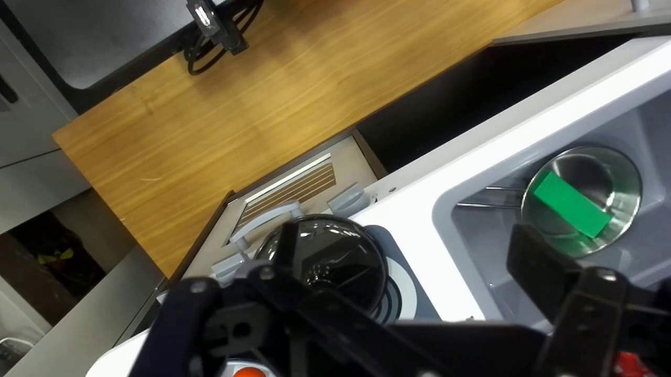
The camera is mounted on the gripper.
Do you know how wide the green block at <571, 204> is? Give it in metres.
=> I'd say 0.030 m.
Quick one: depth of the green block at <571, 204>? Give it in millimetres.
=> Around 394 mm.
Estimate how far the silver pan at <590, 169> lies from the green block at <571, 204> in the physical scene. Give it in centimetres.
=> Approximately 4.2 cm.
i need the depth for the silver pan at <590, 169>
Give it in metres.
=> I'd estimate 0.397 m.
